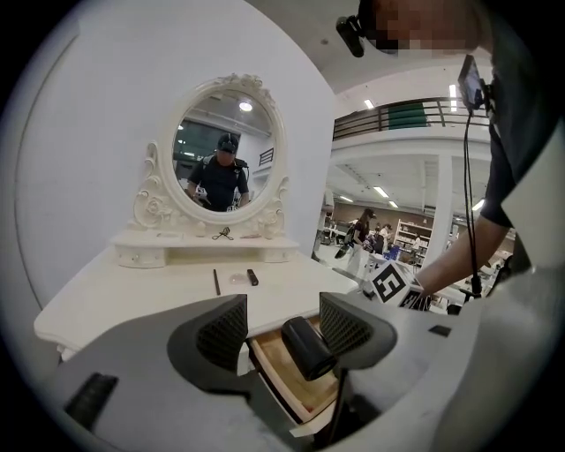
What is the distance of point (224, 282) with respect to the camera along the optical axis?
370 millimetres

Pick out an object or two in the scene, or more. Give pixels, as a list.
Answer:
- oval mirror (229, 146)

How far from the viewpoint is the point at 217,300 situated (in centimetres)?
9.0

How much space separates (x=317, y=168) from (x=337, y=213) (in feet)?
18.761

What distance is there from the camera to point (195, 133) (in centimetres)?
43.1

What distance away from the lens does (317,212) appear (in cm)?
92.3

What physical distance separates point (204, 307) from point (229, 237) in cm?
48.3

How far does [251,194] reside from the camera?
24.35 inches

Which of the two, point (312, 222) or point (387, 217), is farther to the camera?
point (387, 217)

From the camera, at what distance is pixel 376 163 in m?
2.647

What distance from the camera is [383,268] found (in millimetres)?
210

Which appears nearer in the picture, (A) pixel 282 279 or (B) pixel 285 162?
(A) pixel 282 279

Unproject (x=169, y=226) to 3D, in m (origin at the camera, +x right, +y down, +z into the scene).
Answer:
(-0.433, 0.002, 0.417)

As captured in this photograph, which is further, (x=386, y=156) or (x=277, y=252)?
(x=386, y=156)

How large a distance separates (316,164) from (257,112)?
0.476m

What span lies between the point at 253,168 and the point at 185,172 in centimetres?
30.6

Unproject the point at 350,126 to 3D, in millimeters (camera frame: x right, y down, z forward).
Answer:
(1666, -2437, 2612)

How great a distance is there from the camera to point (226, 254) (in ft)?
1.822
